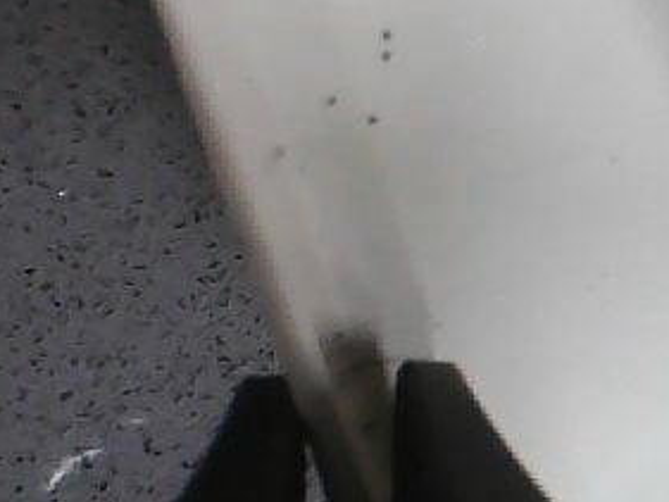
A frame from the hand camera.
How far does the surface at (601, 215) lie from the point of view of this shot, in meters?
about 0.129 meters
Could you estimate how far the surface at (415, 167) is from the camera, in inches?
about 5.0 inches
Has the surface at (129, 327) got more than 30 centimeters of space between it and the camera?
no
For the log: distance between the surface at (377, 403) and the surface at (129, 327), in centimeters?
about 12.8 centimeters
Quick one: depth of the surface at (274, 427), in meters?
about 0.101 meters
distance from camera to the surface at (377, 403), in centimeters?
about 13.3 centimeters
